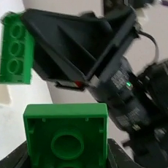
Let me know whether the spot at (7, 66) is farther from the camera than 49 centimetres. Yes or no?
No
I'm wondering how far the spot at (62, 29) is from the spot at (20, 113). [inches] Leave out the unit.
14.9
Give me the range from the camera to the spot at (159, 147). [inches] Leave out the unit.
14.0
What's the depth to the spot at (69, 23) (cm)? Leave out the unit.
27.1
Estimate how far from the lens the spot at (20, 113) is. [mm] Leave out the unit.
606
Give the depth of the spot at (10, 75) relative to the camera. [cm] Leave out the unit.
24.5
